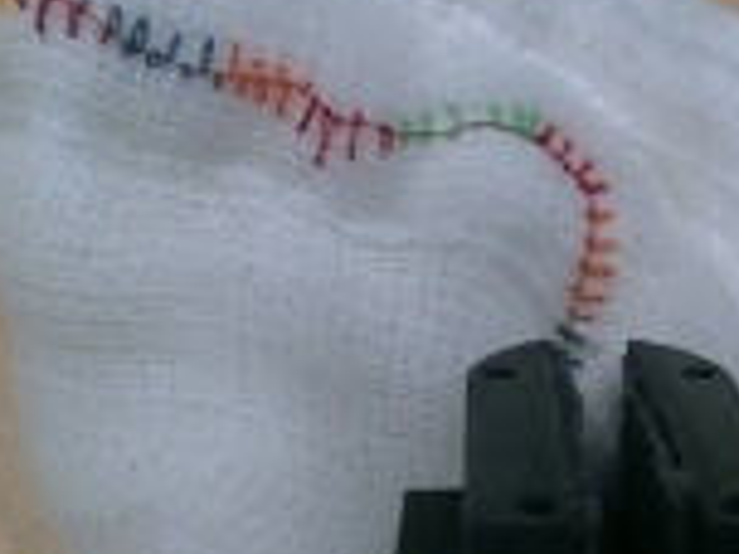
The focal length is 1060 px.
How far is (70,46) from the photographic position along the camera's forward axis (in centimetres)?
9.8

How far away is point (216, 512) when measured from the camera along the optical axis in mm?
95

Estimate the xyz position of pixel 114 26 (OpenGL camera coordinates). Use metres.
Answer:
(-0.022, 0.022, -0.099)

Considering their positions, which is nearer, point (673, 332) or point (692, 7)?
point (673, 332)

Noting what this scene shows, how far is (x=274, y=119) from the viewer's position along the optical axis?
0.106m

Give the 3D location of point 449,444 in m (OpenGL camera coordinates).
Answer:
(0.008, -0.017, -0.103)

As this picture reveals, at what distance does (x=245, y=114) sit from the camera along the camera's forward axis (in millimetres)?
105

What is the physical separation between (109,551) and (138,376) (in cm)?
1.6

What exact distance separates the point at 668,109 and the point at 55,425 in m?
0.081

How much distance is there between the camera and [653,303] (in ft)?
0.387

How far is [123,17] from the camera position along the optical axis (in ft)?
0.326

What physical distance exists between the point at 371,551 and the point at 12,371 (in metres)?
0.057

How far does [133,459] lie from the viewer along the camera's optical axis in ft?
0.319

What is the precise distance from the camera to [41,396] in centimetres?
10.3

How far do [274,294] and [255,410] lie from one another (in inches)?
0.45

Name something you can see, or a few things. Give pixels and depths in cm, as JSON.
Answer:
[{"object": "cloth", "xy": [279, 259], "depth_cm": 10.4}]

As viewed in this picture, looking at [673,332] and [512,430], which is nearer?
[512,430]
